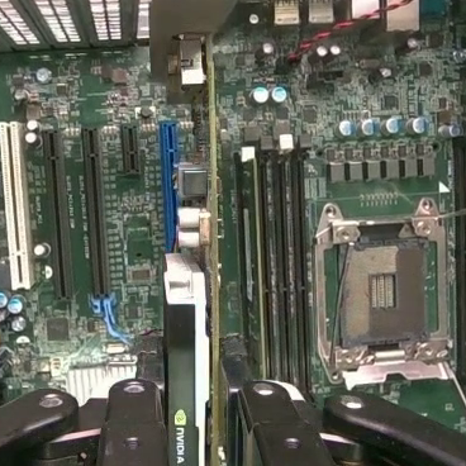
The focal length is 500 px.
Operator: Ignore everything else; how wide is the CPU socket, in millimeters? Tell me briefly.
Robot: 77 mm
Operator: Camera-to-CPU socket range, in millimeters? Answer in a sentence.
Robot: Its depth is about 278 mm.
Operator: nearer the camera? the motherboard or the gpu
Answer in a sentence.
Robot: The gpu sits closer.
